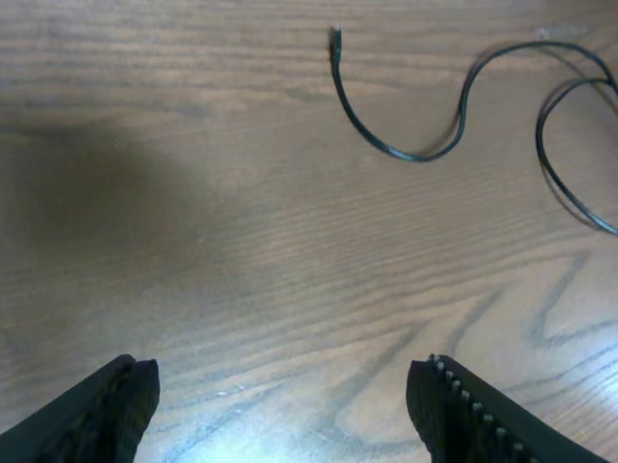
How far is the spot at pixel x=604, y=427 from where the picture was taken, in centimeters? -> Close to 34.0 cm.
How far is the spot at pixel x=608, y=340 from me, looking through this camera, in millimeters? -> 367 mm or so.
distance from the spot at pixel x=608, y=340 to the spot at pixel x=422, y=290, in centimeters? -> That's roughly 18.8 cm.
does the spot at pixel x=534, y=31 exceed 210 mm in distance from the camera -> yes
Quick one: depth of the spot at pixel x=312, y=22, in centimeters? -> 33.7 cm.
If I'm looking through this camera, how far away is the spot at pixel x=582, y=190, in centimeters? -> 40.7 cm, roughly.
